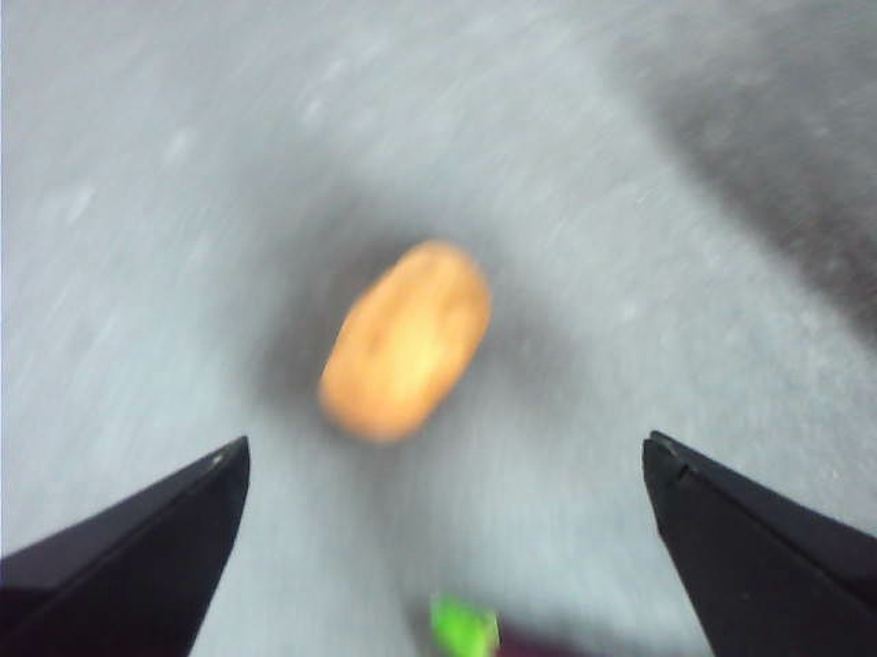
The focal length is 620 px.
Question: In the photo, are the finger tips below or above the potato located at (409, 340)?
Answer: Below

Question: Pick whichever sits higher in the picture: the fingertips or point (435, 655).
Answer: The fingertips

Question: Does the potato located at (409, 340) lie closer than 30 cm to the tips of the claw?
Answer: Yes

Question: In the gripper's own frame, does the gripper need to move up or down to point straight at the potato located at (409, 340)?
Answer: Down

